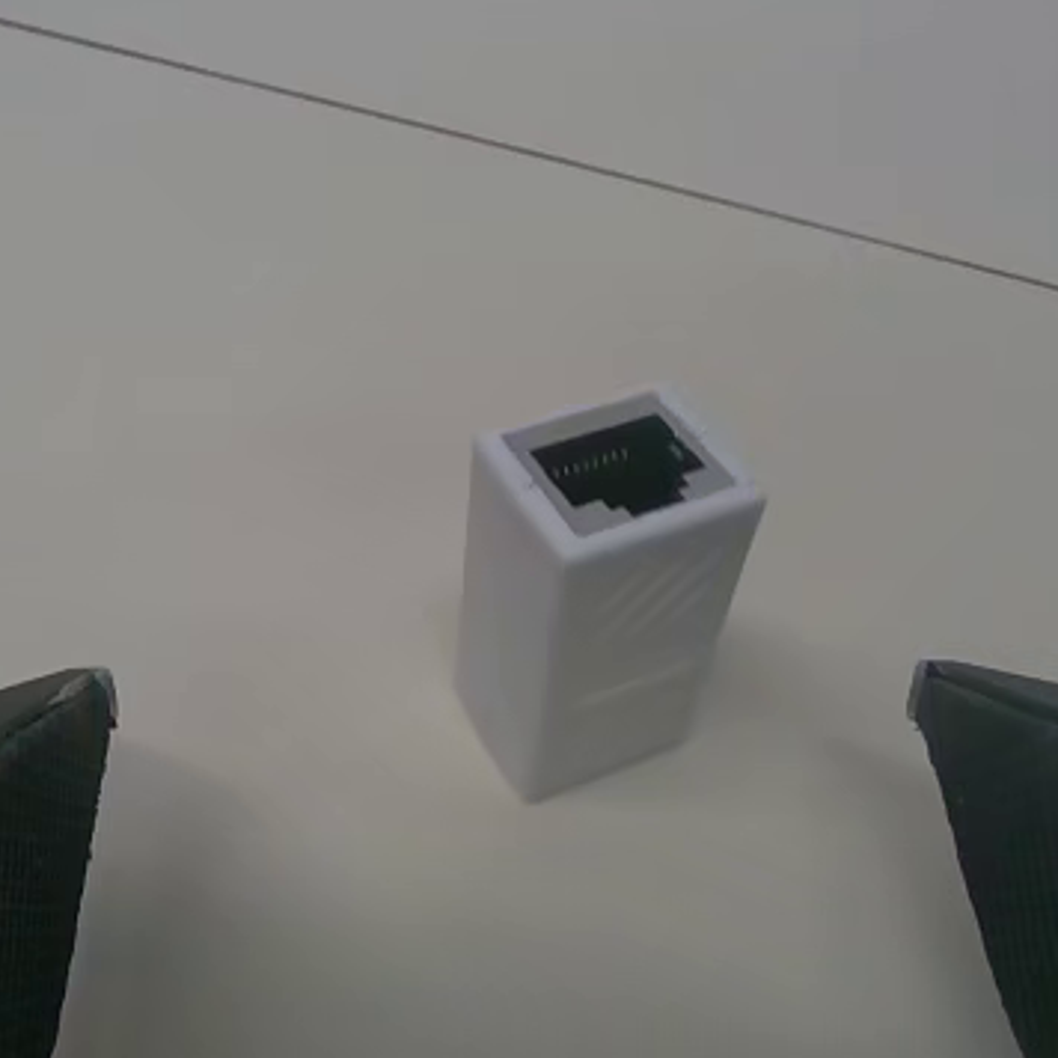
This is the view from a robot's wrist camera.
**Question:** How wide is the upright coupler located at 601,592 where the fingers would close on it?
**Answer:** 2.6 cm

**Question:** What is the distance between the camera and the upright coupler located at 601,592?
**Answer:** 9.9 cm

